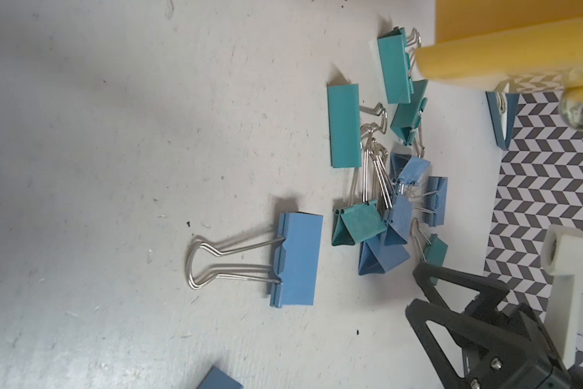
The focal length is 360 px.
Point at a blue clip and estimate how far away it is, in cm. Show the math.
Pixel: (295, 259)
Opposite edges: (290, 304), (301, 213)
Size in pixels = sqrt((301 - 290)^2 + (304 - 213)^2) = 92 px
Physical size: about 5.1 cm
Distance from the camera = focal length * physical size / size in pixels = 360 * 5.1 / 92 = 20.0 cm
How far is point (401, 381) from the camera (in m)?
0.41
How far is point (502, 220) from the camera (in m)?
0.78
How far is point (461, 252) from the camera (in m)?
0.55
